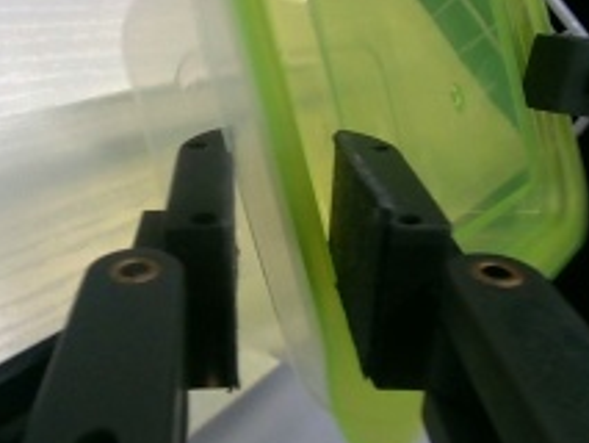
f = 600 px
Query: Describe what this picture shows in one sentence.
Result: A black two-fingered gripper is positioned with its fingers on either side of the edge of a translucent, lime-green-rimmed plastic object, with a pale surface to the left.
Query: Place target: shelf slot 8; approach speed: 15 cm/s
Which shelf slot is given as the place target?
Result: Slot 8
Query: please estimate depth for the point at (391, 73)
Result: 19.7 centimetres
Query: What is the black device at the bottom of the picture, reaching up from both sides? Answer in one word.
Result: Gripper
